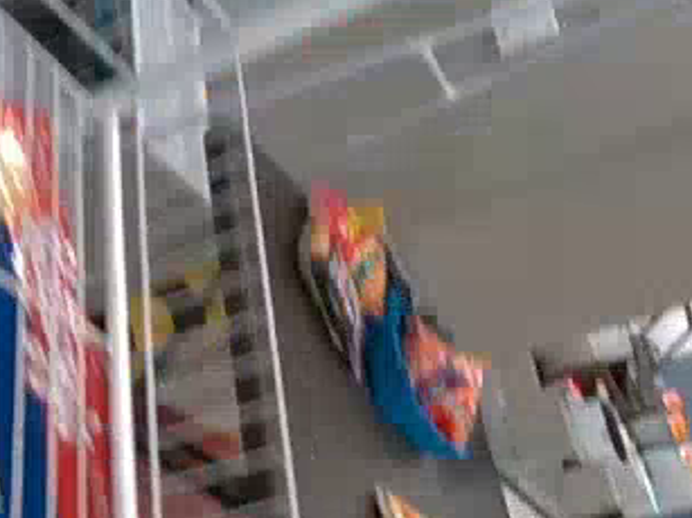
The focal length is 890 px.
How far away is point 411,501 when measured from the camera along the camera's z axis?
1.50 metres

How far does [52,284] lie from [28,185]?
0.197 ft

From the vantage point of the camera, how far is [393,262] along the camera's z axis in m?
1.62

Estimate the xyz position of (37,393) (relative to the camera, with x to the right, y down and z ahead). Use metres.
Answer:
(-0.160, 0.069, 0.445)

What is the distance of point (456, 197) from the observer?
1.69m

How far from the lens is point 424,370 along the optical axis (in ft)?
4.99

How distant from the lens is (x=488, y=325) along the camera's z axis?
2031 mm

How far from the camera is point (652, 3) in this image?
1.60 m

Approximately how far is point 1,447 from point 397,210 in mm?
1345

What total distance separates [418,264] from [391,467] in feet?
1.51

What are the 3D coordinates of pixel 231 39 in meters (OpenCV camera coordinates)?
(-0.073, -0.136, 0.566)

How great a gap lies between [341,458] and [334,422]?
55mm

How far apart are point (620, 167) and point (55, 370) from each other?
1358 millimetres

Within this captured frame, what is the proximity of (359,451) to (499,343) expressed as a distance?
821 mm

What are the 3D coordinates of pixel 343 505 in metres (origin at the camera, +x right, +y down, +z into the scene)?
(-0.004, 0.352, 1.239)

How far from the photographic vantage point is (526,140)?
5.462ft

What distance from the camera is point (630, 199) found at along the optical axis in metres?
1.72

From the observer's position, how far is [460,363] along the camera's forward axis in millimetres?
1600
